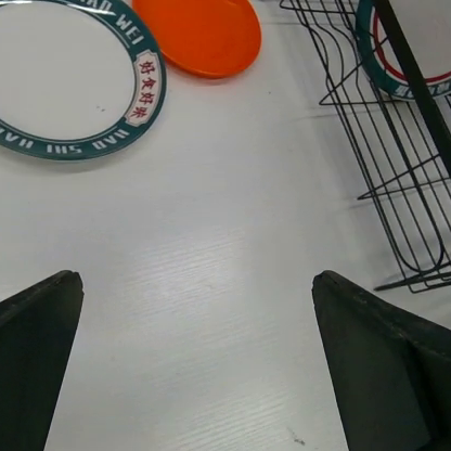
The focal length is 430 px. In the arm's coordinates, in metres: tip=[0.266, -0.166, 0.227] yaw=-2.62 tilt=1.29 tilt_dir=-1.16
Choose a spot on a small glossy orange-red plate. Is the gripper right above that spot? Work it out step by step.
Small glossy orange-red plate: pixel (202, 20)
Where the gripper would land: (104, 344)
Error right in the picture ~ 0.071 m
Error up in the picture ~ 0.354 m
Picture right, in the arm's axes = (cos(yaw), sin(yaw)) = (cos(-2.62), sin(-2.62)) = (-0.867, -0.498)
Picture up, in the arm's axes = (-sin(yaw), cos(yaw)) = (0.498, -0.867)
Move = error right * picture right + error up * picture up = 0.071 * (-0.867, -0.498) + 0.354 * (0.498, -0.867) = (0.115, -0.342) m
Goal = tip + move = (0.266, -0.166) + (0.115, -0.342) = (0.381, -0.508) m
Length of the move = sqrt(0.115**2 + (-0.342)**2) = 0.361 m
Lined up (within 0.02 m)? 0.361 >= 0.02, so no
